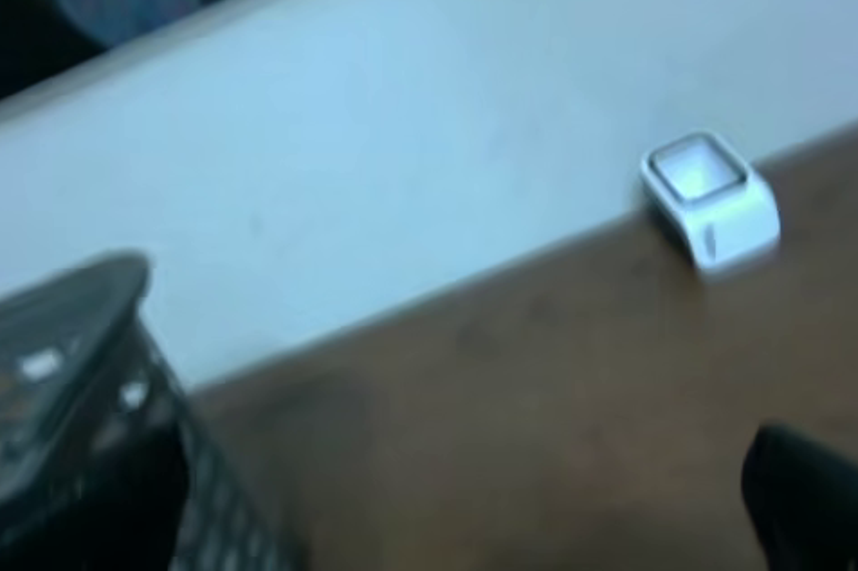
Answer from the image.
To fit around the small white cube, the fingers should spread 9.1 cm.
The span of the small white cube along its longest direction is 13.5 cm.
